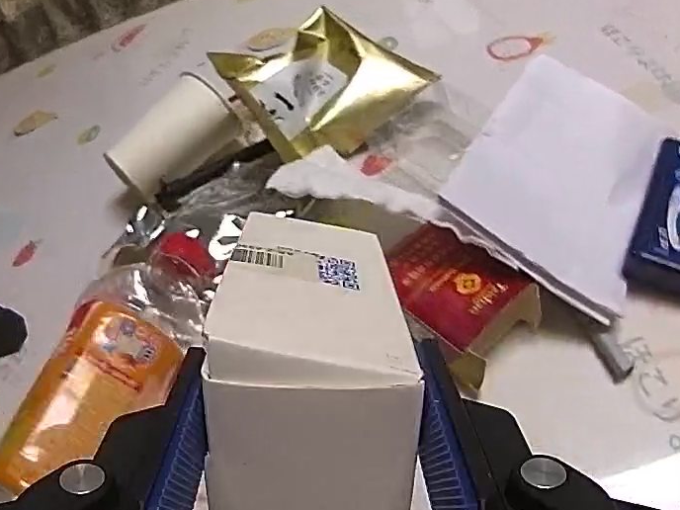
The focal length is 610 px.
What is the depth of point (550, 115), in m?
0.33
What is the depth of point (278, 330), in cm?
11.2
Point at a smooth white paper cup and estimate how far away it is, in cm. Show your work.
Location: (191, 123)
Edge pixels: (146, 112), (198, 164)
Apparent span = √((198 − 146)² + (164 − 112)²) = 74 px
True span ≈ 5.4 cm
Distance from the camera = focal length × true span ÷ apparent span = 610 × 5.4 ÷ 74 = 44.5 cm
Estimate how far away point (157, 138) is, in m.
0.41
